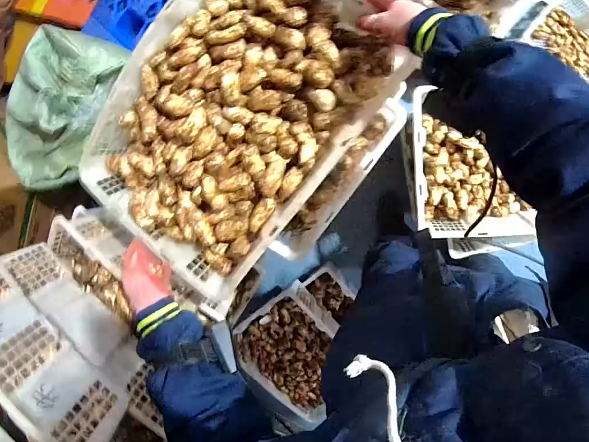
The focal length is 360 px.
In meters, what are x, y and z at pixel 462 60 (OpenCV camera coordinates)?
(0.153, -0.158, 0.289)

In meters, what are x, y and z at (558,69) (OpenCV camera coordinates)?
(0.210, -0.133, 0.215)

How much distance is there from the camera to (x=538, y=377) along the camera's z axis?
0.157 m

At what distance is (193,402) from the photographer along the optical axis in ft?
1.188

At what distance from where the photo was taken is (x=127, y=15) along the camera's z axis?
1179 mm

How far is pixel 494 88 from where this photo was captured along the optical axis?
0.260 meters

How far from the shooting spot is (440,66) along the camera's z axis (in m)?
0.315

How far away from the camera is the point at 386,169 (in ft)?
4.029

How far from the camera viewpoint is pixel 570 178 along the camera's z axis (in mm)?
208

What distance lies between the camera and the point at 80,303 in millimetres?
545

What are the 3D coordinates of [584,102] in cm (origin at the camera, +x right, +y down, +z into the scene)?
(22.0, -10.0, 19.8)

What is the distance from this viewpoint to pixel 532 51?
23.0cm
